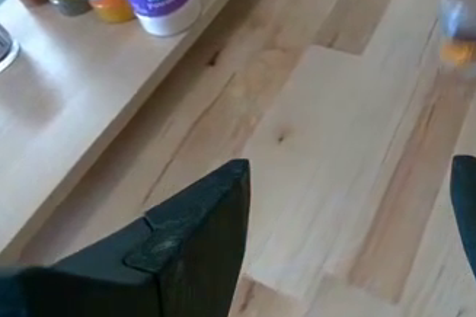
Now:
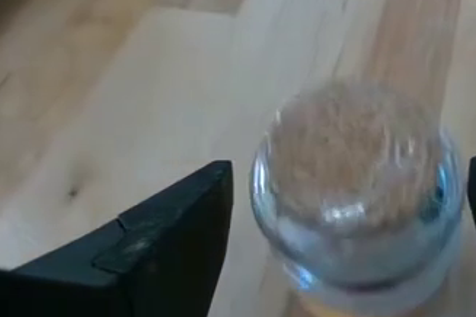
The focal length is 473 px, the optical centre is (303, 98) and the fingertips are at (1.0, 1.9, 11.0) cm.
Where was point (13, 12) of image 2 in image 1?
[228, 35]
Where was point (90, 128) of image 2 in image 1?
[285, 109]
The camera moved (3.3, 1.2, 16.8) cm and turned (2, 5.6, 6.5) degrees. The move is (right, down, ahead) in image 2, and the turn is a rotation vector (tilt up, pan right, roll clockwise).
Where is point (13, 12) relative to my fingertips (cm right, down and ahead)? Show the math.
Match in image 1: (228, 35)
Lens distortion: small
Without the rotation = (228, 35) rotated by (-2, -5.6, -6.5) degrees = (174, 62)
Shift in x = 174 - 13 = 161 px
Pixels from centre = 174 - 303 = -129 px
Depth = (focal length · move right - pixels from centre · move ahead) / shift = (473 · 3.3 - (-129) · 16.8) / 161 = (1560.9 - (-2167.2)) / 161 = 3728.1 / 161 = 23.2 cm
Right of the camera ≈ -14.4 cm
Down from the camera ≈ -4.3 cm
From the fingertips = (right, down, depth) - fingertips = (-14.4, -4.3, 23.2) - (1.0, 1.9, 11.0) = (-15.4, -6.2, 12.2) cm
Would closing now pinch that exact spot? no
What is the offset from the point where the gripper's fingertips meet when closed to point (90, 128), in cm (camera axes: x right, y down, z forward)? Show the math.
Match in image 1: (285, 109)
Lens distortion: small
Without the rotation = (285, 109) rotated by (-2, -5.6, -6.5) degrees = (241, 130)
Shift in x = 241 - 90 = 151 px
Pixels from centre = 241 - 303 = -62 px
Depth = (focal length · move right - pixels from centre · move ahead) / shift = (473 · 3.3 - (-62) · 16.8) / 151 = (1560.9 - (-1041.6)) / 151 = 2602.5 / 151 = 17.2 cm
Right of the camera = (x - centre x) · depth / focal length = (90 - 303) · 17.2 / 473 = -7.7 cm
Down from the camera = (y - centre y) · depth / focal length = (128 - 98) · 17.2 / 473 = 1.1 cm
From the fingertips = (right, down, depth) - fingertips = (-7.7, 1.1, 17.2) - (1.0, 1.9, 11.0) = (-8.7, -0.8, 6.2) cm
Would closing now pinch that exact spot? no
